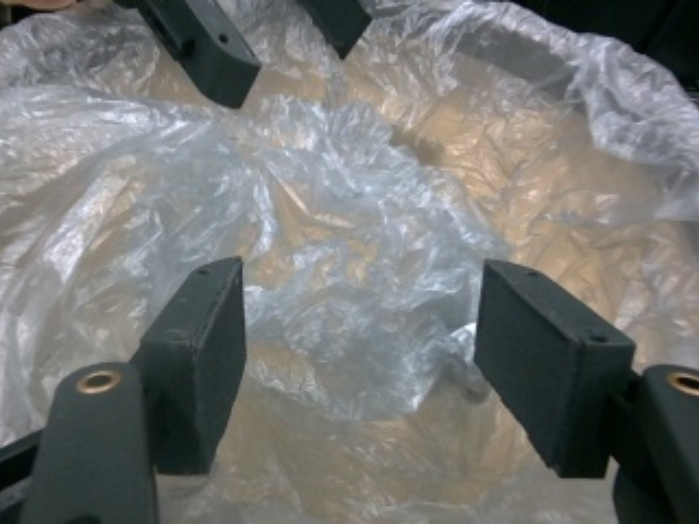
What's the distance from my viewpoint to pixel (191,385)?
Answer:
Around 6.8 centimeters.
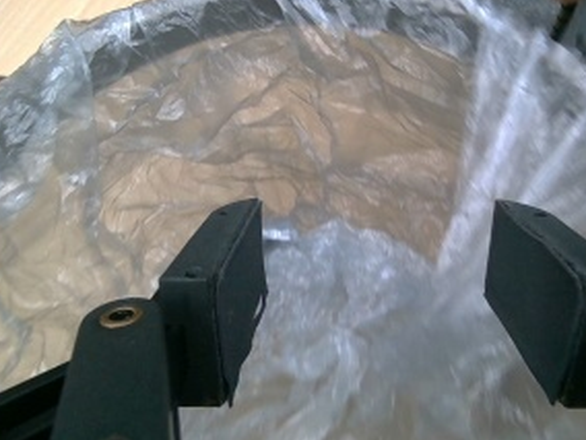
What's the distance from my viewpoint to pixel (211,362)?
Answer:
Around 7.4 centimeters.
